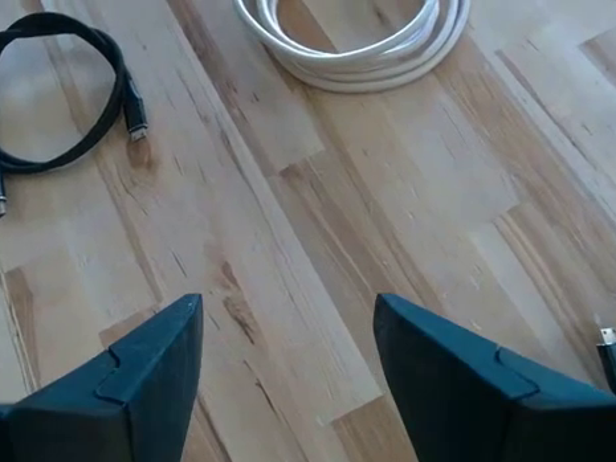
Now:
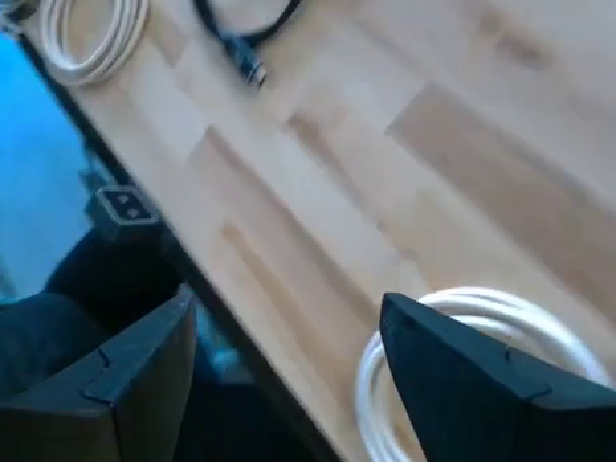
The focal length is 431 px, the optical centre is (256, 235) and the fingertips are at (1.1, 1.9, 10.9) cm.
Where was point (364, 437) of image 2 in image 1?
out of view
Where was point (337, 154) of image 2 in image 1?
[38, 336]
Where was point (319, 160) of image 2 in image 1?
[17, 335]
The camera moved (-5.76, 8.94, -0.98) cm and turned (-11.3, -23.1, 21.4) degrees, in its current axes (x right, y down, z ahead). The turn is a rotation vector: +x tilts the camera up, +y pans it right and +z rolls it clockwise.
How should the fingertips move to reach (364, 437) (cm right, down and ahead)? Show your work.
In image 1: out of view, so can't triangulate
Depth by eye ~ 29.5 cm
Right of the camera ~ 7.5 cm
Down from the camera ~ 14.0 cm
From the fingertips = (right, down, depth) - fingertips = (7.5, 14.0, 29.5) - (1.1, 1.9, 10.9) = (6.4, 12.1, 18.6) cm
Between the fingers? no
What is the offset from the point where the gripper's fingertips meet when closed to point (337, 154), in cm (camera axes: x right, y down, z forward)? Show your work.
In image 1: (38, 336)
Lens distortion: small
Corrected for the turn = (38, 336) rotated by (11.3, 23.1, -21.4) degrees = (258, 278)
Disparity in y = 278 - 154 = 124 px
Pixels from centre = 278 - 235 = 43 px
Depth = (focal length * move down - pixels from centre * move ahead) / disparity = (431 * 8.94 - 43 * (-0.98)) / 124 = (3853.14 - (-42.14)) / 124 = 3895.28 / 124 = 31.4 cm
Right of the camera = (x - centre x) * depth / focal length = (337 - 256) * 31.4 / 431 = 5.9 cm
Down from the camera = (y - centre y) * depth / focal length = (154 - 235) * 31.4 / 431 = -5.9 cm
From the fingertips = (right, down, depth) - fingertips = (5.9, -5.9, 31.4) - (1.1, 1.9, 10.9) = (4.8, -7.8, 20.5) cm
Between the fingers? no
